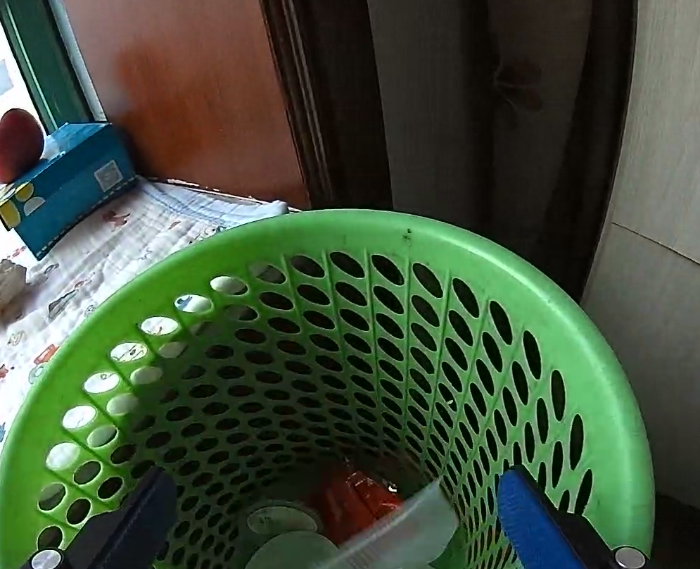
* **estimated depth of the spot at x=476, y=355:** 22.3 centimeters
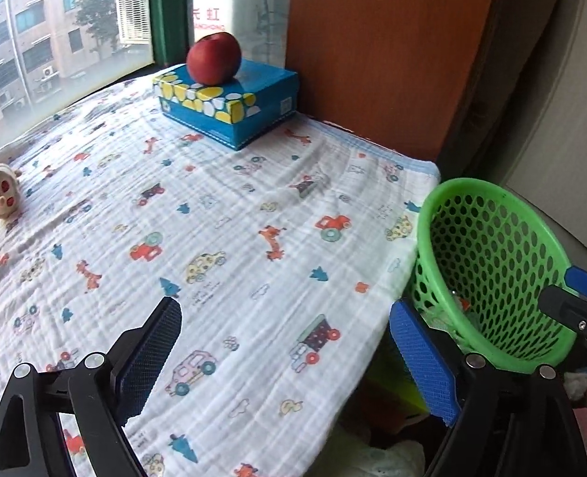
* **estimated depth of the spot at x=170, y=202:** 34.9 centimeters
